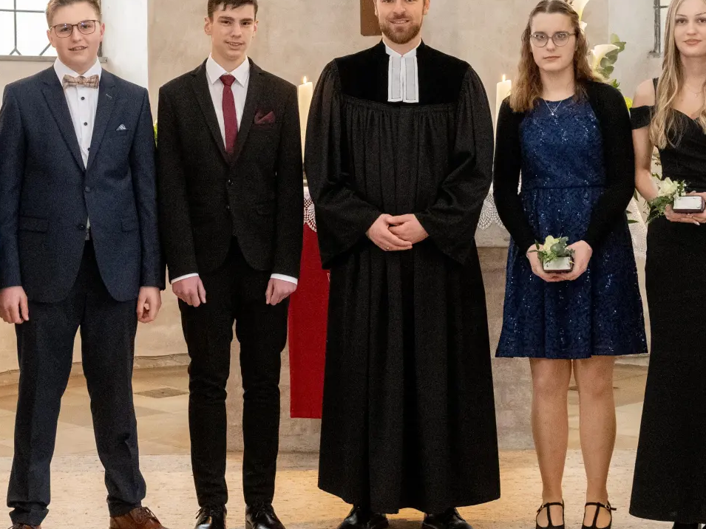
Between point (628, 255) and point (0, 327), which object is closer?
point (628, 255)

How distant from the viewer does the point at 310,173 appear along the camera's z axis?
13.9ft

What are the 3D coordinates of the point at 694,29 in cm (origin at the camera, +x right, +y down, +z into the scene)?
(113, -78, 389)

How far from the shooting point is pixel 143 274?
4153 mm

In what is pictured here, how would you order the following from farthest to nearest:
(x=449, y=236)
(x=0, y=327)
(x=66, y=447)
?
1. (x=0, y=327)
2. (x=66, y=447)
3. (x=449, y=236)

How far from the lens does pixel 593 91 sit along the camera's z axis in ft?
13.6

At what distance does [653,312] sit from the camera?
4.08 metres

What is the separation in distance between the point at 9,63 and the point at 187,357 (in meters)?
2.46

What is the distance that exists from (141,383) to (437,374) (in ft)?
13.8

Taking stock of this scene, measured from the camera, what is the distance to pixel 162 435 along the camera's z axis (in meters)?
6.32

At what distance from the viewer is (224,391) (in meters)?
4.25

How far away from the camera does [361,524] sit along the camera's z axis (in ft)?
13.9

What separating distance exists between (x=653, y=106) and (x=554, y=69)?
364 mm

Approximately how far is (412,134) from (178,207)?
0.86m

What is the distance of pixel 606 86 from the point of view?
4.14 metres

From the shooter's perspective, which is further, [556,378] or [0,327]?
[0,327]

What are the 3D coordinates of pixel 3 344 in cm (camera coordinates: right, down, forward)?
(-235, 54, 801)

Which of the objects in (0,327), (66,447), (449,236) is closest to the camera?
(449,236)

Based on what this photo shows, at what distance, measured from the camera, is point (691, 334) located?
3987mm

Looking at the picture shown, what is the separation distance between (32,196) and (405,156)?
1286mm

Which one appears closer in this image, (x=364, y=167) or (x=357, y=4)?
(x=364, y=167)

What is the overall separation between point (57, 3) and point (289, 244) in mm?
1124

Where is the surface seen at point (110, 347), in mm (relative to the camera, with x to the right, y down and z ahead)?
(-842, 289, 4132)
